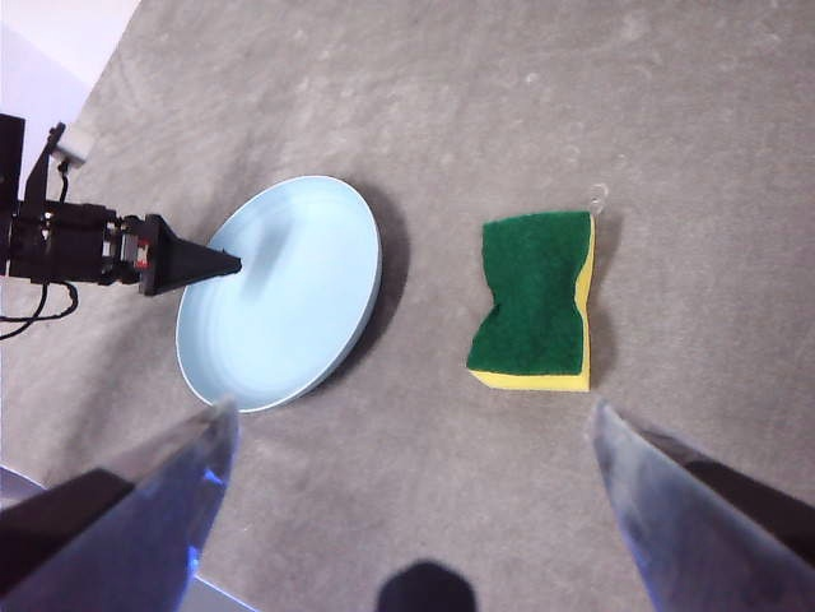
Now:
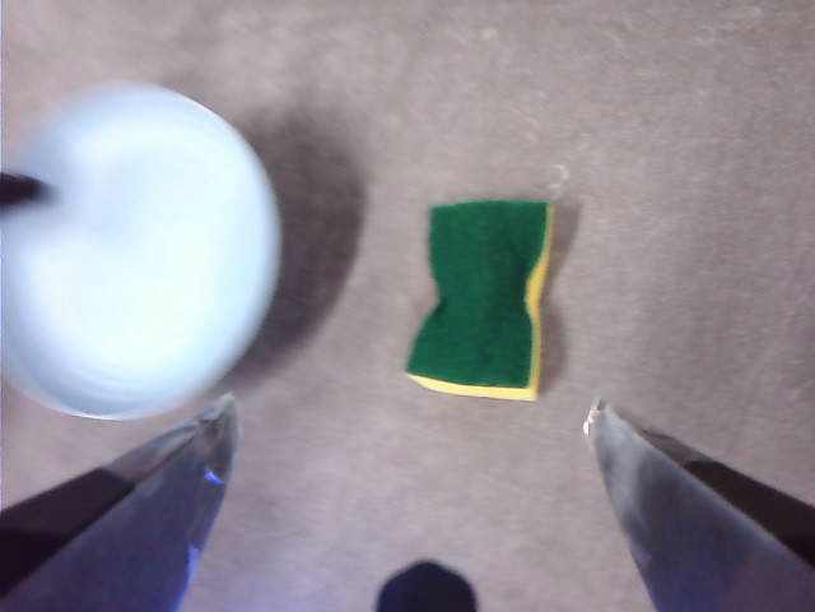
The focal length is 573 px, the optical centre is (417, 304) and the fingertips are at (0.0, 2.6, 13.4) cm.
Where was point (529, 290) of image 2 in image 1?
[577, 290]
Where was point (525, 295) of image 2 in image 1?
[574, 294]
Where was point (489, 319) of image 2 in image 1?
[541, 315]
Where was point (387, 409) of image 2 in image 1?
[452, 409]
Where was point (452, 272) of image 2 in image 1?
[504, 277]
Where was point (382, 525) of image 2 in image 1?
[452, 515]
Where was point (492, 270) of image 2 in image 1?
[541, 273]
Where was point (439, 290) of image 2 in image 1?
[494, 295]
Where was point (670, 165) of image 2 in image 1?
[703, 175]
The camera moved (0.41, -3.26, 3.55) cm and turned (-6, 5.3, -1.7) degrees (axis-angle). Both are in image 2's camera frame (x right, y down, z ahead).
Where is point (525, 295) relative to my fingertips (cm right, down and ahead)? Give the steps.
Same point in image 1: (574, 294)
Lens distortion: small
Corrected for the turn = (574, 294) rotated by (6, -5.3, 1.7) degrees = (520, 238)
Shift in y = 238 - 295 = -57 px
Pixels from centre = 238 - 304 = -66 px
Depth = (focal length * move down - pixels from centre * move ahead) / shift = (573 * (-3.26) - (-66) * 3.55) / (-57) = (-1867.98 - (-234.3)) / (-57) = -1633.68 / (-57) = 28.7 cm
Right of the camera = (x - centre x) * depth / focal length = (525 - 417) * 28.7 / 573 = 5.4 cm
Down from the camera = (y - centre y) * depth / focal length = (295 - 304) * 28.7 / 573 = -0.5 cm
From the fingertips = (right, down, depth) - fingertips = (5.4, -0.5, 28.7) - (0.0, 2.6, 13.4) = (5.4, -3.1, 15.3) cm
Between the fingers? no
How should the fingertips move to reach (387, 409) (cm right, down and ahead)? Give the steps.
Same point in image 1: (452, 409)
Lens distortion: small
Corrected for the turn = (452, 409) rotated by (6, -5.3, 1.7) degrees = (397, 348)
Shift in y = 348 - 409 = -61 px
Pixels from centre = 348 - 304 = 44 px
Depth = (focal length * move down - pixels from centre * move ahead) / shift = (573 * (-3.26) - 44 * 3.55) / (-61) = (-1867.98 - 156.2) / (-61) = -2024.18 / (-61) = 33.2 cm
Right of the camera = (x - centre x) * depth / focal length = (387 - 417) * 33.2 / 573 = -1.7 cm
Down from the camera = (y - centre y) * depth / focal length = (409 - 304) * 33.2 / 573 = 6.1 cm
From the fingertips = (right, down, depth) - fingertips = (-1.7, 6.1, 33.2) - (0.0, 2.6, 13.4) = (-1.7, 3.5, 19.8) cm
Between the fingers? no
